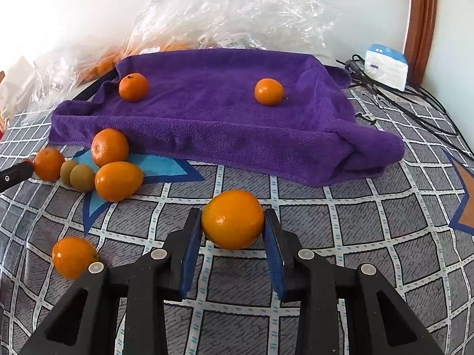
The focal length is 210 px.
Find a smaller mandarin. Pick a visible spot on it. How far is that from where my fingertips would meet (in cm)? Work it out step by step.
Where the fingertips would meet: pixel (234, 219), depth ≈ 12.9 cm
Smaller mandarin: pixel (269, 90), depth ≈ 21.8 cm
Forward = object depth - fingertip depth = 21.8 - 12.9 = 8.9 cm
Right of the fingertips ≈ 3.9 cm
Down from the fingertips ≈ -11.3 cm
Distance = √(forward² + right² + down²) = √(8.9² + 3.9² + (-11.3)²) = 14.9 cm
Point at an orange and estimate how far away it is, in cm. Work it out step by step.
Position in the image: (232, 218)
Opposite edges: (211, 240), (255, 198)
Apparent size = √((255 - 211)² + (240 - 198)²) = 61 px
Physical size ≈ 3.2 cm
Depth = focal length · physical size / apparent size = 210 · 3.2 / 61 = 11.0 cm
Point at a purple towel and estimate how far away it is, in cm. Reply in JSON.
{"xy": [198, 112], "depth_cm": 23.0}
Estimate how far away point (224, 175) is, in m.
0.170
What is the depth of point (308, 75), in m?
0.241
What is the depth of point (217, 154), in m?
0.171
